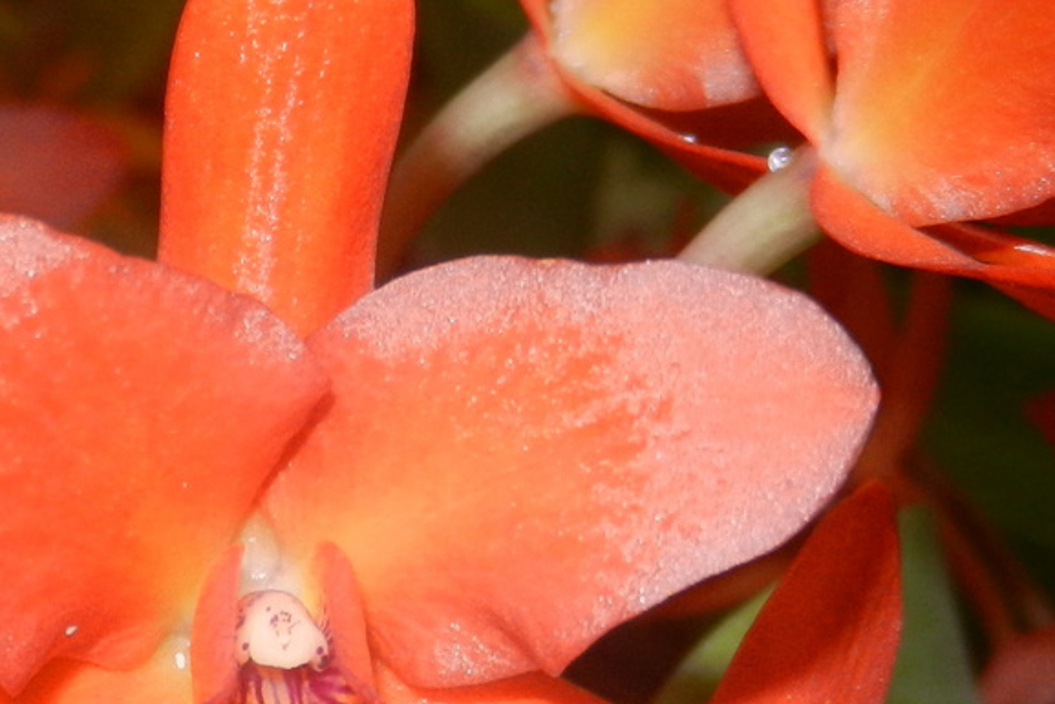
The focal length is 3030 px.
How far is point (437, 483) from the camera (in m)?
0.18
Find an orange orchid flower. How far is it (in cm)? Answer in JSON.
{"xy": [297, 576], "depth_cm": 18.8}
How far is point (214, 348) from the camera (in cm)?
16.7
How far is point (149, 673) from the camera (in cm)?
18.7
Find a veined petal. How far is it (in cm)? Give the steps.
Location: (564, 447)
Endpoints: (278, 525), (865, 368)
Size in the image = √((865 − 278)² + (525 − 368)²) = 608 px
Physical size ≈ 3.5 cm
Distance from the camera = focal length × physical size / size in the image = 3030 × 3.5 / 608 = 17.4 cm
